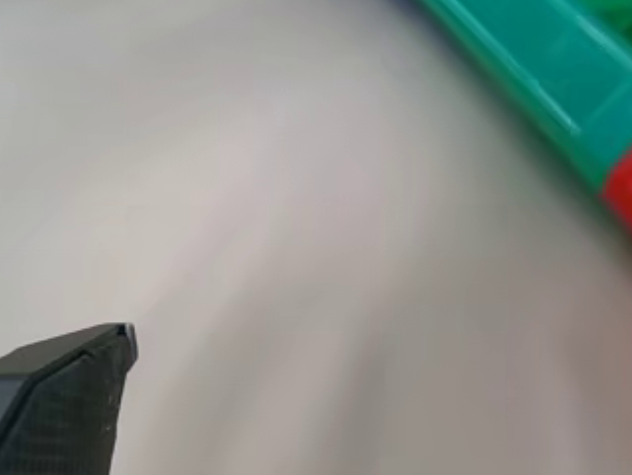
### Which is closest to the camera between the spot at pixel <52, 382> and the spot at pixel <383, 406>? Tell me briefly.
That would be the spot at pixel <52, 382>.

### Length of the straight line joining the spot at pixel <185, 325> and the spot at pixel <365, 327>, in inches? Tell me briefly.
Around 1.6 inches.

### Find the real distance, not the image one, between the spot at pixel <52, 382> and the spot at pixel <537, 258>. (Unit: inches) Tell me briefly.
It comes to 5.7 inches.

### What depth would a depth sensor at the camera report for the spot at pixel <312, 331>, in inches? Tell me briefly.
Close to 7.0 inches.

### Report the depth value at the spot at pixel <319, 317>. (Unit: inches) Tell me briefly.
That's 7.1 inches.

